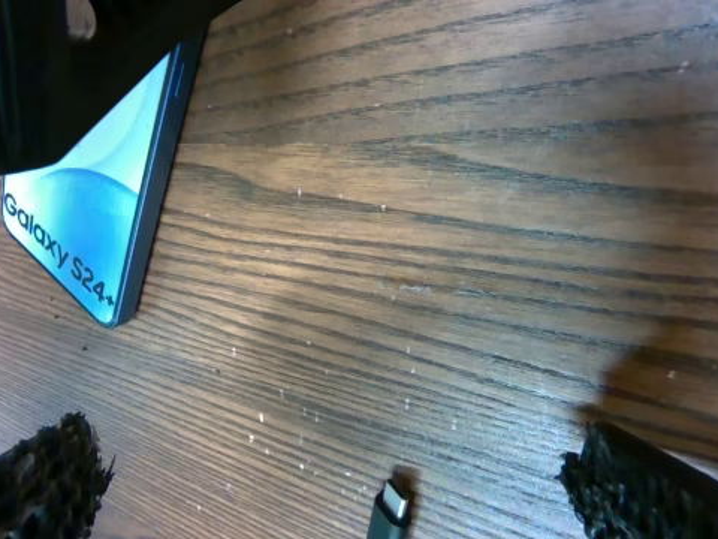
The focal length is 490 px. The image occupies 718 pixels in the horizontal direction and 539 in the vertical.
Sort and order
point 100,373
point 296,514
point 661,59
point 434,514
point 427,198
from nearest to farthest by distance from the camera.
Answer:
point 661,59 → point 427,198 → point 434,514 → point 296,514 → point 100,373

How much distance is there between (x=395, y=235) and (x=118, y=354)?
13.0cm

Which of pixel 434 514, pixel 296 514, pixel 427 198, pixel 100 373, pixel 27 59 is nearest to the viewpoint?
pixel 27 59

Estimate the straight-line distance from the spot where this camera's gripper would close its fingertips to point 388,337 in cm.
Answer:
3.7

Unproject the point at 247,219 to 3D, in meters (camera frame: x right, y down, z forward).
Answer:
(-0.032, -0.014, 0.138)

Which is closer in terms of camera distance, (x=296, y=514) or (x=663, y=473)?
(x=663, y=473)

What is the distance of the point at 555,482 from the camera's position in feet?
0.373

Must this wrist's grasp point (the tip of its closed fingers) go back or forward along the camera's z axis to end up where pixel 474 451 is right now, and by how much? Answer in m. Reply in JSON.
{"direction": "forward", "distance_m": 0.027}

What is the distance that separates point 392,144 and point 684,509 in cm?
8.5

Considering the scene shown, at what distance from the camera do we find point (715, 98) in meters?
0.083

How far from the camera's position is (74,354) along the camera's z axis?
0.203m

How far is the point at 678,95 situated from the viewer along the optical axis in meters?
0.085

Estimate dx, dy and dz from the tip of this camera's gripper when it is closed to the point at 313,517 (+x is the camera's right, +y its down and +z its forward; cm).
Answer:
(-1.2, 4.5, 6.1)

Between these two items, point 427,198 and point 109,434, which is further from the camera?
point 109,434

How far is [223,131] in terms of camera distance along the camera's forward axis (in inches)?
5.31

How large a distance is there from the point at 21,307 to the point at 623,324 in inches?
9.31

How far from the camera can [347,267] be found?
0.414 feet

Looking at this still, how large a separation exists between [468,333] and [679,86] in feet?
0.207

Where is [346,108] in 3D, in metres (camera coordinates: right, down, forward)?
(-0.003, -0.038, 0.116)

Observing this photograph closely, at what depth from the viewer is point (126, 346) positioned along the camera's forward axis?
18.2cm

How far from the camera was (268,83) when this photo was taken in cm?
12.4

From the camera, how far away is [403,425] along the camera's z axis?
0.130 m

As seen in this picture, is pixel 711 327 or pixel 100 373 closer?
pixel 711 327

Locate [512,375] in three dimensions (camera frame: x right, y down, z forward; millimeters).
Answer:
(35, 24, 112)

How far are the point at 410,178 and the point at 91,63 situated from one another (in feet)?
0.219

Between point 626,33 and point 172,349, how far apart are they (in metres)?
0.157

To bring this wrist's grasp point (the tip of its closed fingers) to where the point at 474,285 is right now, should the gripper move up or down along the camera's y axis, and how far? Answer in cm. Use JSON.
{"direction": "up", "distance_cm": 3.1}
